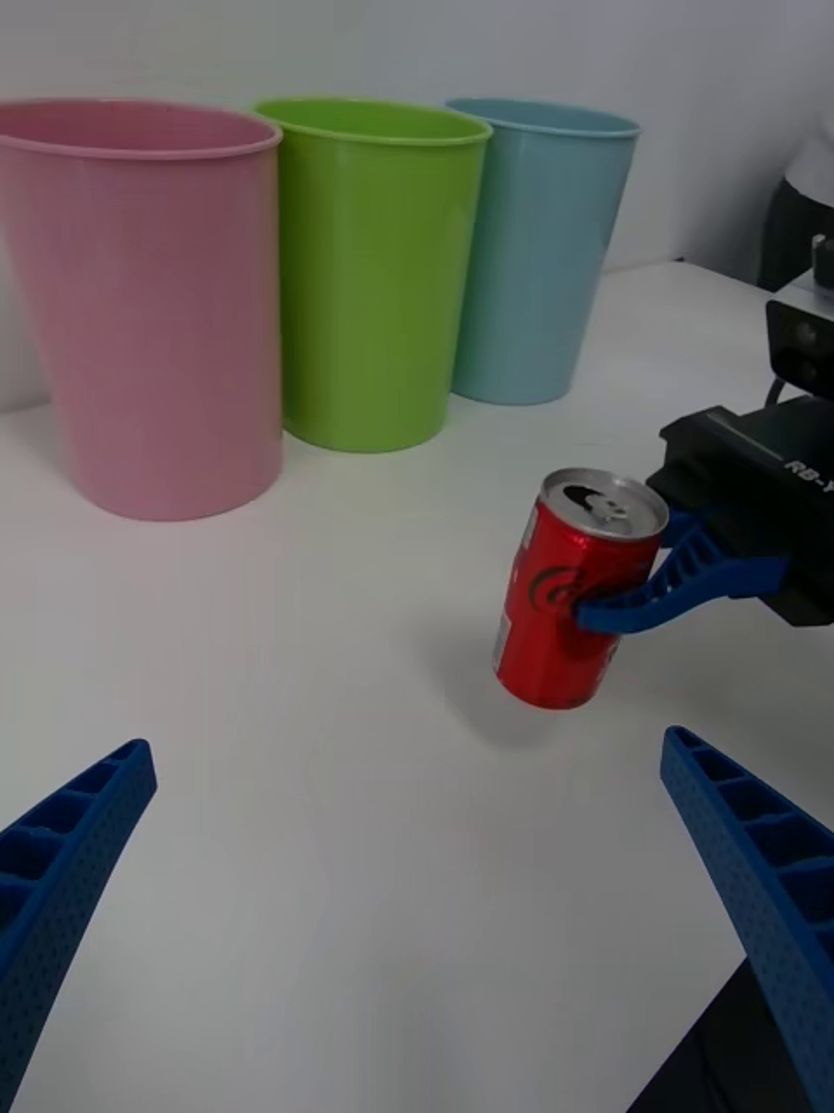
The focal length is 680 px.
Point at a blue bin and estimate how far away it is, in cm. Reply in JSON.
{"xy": [548, 206], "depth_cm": 51.2}
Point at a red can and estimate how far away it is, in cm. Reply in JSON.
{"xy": [577, 534], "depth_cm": 24.3}
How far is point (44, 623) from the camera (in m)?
0.353
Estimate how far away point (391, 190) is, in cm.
41.1
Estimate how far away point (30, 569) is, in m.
0.384
